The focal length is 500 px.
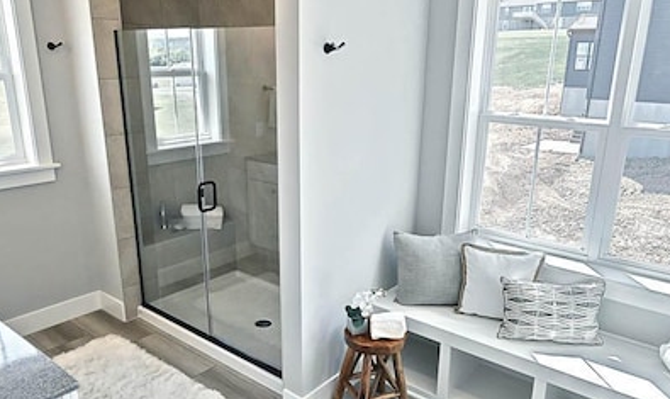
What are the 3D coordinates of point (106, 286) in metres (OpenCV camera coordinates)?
(-1.61, 0.61, 3.47)

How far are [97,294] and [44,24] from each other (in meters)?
1.79

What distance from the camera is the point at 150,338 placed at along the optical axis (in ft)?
10.4

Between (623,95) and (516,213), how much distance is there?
775 mm

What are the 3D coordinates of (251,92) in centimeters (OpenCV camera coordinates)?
(-49, -63, 298)

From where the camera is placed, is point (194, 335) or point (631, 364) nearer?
point (631, 364)

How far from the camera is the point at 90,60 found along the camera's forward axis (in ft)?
9.70

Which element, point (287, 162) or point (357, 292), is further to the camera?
point (357, 292)

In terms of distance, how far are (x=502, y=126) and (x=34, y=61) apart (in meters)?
2.71

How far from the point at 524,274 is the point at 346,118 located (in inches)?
46.4

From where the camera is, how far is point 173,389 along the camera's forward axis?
2.64m

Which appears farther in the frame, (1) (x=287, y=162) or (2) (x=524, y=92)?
(2) (x=524, y=92)

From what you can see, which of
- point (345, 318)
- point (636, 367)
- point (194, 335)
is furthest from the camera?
point (194, 335)

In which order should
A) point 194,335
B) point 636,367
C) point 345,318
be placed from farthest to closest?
point 194,335 > point 345,318 > point 636,367

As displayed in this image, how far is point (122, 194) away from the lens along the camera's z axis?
10.5ft

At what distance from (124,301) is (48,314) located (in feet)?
1.60

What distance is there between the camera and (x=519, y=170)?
9.03 ft

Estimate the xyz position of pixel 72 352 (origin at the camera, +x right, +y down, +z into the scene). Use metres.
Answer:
(-1.58, 0.92, 2.97)

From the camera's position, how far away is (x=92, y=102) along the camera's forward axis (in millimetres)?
3053

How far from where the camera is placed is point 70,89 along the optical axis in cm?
313

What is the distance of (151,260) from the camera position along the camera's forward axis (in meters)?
3.43

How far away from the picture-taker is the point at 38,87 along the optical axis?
2.97 m

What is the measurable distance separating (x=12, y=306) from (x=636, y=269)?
3.54 meters
